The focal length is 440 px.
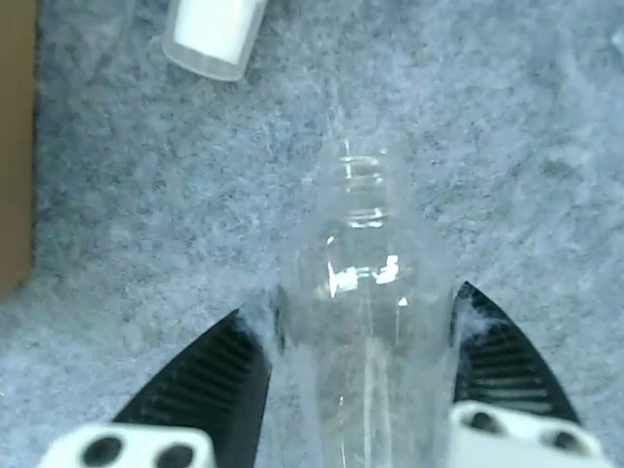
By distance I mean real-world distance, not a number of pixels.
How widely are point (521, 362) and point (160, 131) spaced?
10.0cm

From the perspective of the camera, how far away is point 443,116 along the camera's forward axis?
0.110 metres

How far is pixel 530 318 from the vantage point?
0.462 ft

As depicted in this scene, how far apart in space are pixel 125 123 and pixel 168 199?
2.3 centimetres

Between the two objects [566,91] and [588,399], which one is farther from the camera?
[588,399]

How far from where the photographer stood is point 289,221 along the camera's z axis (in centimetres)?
12.5

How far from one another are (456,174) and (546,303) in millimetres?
55

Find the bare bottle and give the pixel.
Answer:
(366, 293)

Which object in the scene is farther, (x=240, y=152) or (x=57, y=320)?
(x=57, y=320)

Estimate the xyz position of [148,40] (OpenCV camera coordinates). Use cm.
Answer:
(-3.8, -4.5, 10.3)

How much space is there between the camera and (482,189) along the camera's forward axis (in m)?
0.119

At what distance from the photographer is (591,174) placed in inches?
4.57

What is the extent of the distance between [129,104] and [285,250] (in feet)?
0.184

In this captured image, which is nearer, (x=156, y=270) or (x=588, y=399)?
(x=156, y=270)

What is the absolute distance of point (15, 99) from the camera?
96mm

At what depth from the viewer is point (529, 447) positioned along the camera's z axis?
0.071 m

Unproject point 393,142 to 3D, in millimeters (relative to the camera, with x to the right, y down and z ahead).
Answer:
(21, -23, 113)

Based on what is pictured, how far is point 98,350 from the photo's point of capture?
15.3cm
